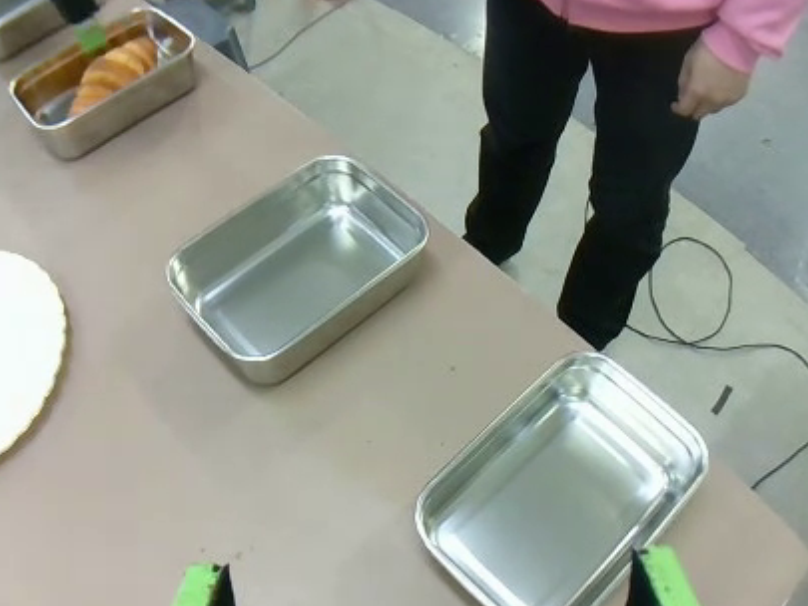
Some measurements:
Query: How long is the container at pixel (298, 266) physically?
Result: 191 millimeters
